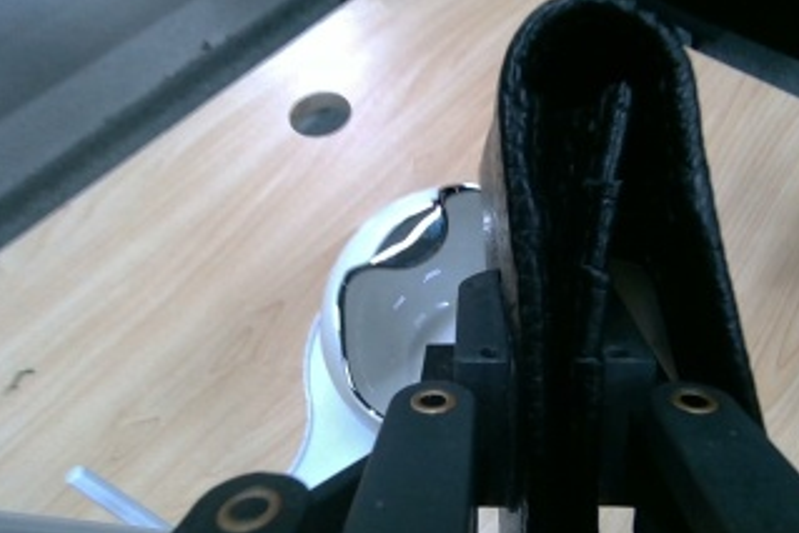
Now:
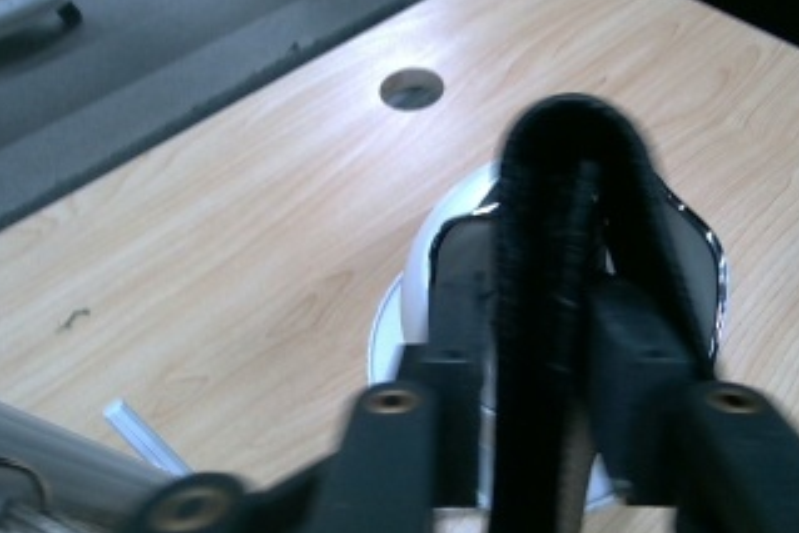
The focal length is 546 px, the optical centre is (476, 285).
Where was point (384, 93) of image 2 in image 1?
[294, 120]
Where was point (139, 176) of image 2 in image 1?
[62, 229]
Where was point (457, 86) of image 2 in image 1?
[363, 106]
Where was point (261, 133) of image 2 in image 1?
[179, 174]
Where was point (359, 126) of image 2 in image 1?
[274, 157]
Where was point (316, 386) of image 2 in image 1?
[262, 412]
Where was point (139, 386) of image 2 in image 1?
[94, 435]
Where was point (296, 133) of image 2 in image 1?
[213, 170]
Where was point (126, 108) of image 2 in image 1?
[32, 128]
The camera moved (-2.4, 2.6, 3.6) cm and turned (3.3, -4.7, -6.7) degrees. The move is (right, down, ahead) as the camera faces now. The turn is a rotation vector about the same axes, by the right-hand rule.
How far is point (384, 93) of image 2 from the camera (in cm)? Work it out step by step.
Same point in image 1: (294, 120)
Lens distortion: small
Without the rotation = (294, 120) rotated by (-3.3, 4.7, 6.7) degrees = (363, 140)
Parallax in y = 140 − 93 = 47 px
Pixels from centre = 140 − 285 = -145 px
Depth = (focal length × move down − pixels from centre × move ahead) ÷ parallax = (546 × 2.6 − (-145) × 3.6) ÷ 47 = (1419.6 − (-522)) ÷ 47 = 1941.6 ÷ 47 = 41.3 cm
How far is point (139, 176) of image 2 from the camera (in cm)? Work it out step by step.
Same point in image 1: (62, 229)
Lens distortion: small
Without the rotation = (62, 229) rotated by (-3.3, 4.7, 6.7) degrees = (138, 220)
Parallax in y = 220 − 176 = 44 px
Pixels from centre = 220 − 285 = -65 px
Depth = (focal length × move down − pixels from centre × move ahead) ÷ parallax = (546 × 2.6 − (-65) × 3.6) ÷ 44 = (1419.6 − (-234)) ÷ 44 = 1653.6 ÷ 44 = 37.6 cm
